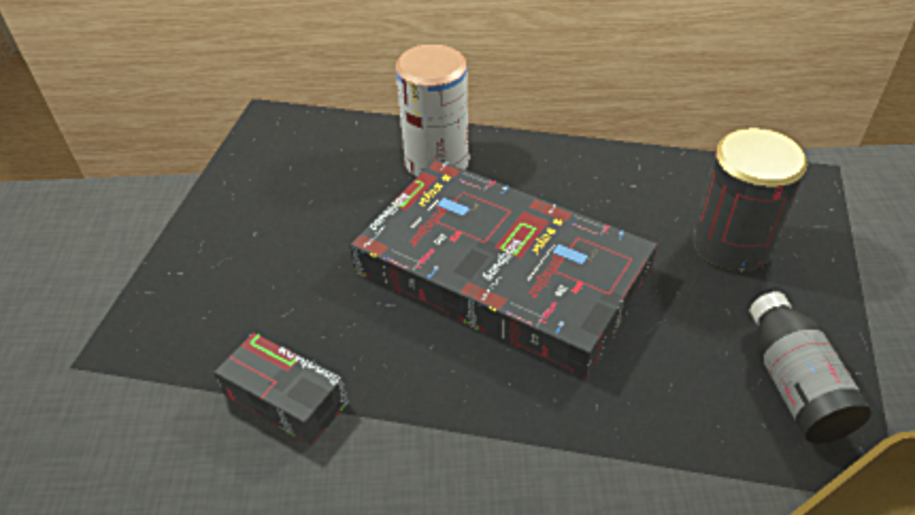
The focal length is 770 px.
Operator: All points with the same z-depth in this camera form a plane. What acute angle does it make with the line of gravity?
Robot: Approx. 46°
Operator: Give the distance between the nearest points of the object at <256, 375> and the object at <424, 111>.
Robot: Approx. 25.1 cm
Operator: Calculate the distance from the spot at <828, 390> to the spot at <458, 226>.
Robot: Approx. 32.9 cm
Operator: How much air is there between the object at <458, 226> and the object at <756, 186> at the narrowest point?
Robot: Approx. 5.1 cm
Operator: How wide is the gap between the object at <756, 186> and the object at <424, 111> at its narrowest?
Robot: Approx. 23.7 cm
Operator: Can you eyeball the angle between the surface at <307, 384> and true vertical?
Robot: Approx. 90°
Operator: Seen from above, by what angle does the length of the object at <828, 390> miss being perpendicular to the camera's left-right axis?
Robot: Approx. 8°
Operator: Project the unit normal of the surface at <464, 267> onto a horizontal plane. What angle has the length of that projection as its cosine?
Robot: Approx. 90°
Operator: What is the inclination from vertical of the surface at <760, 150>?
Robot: Approx. 90°
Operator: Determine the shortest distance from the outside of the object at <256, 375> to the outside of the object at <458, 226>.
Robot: Approx. 11.4 cm
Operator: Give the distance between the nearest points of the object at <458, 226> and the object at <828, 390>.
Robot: Approx. 9.2 cm
